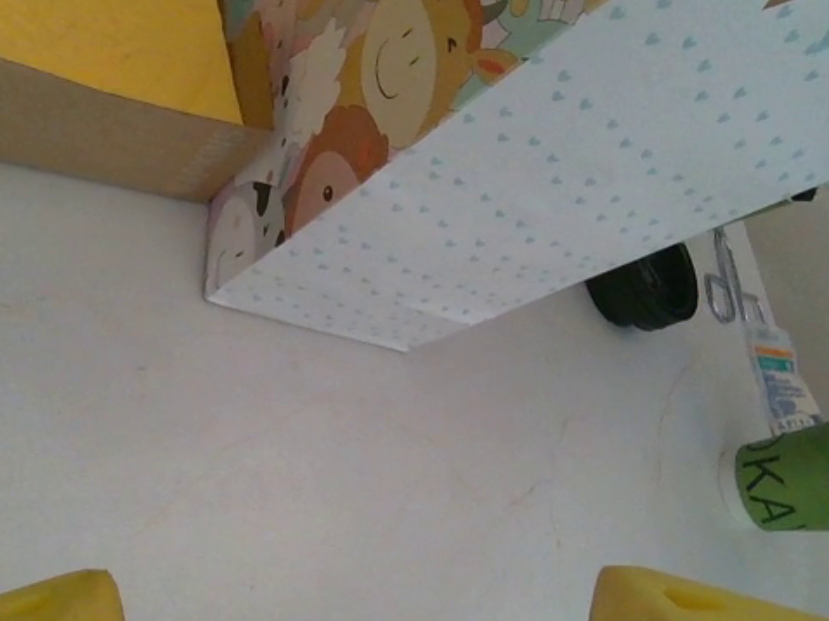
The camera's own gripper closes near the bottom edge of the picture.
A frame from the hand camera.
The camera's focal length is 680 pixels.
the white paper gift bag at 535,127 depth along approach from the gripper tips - 0.125 metres
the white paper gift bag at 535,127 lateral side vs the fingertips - right
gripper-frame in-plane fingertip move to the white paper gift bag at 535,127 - right by 0.050 metres and up by 0.046 metres
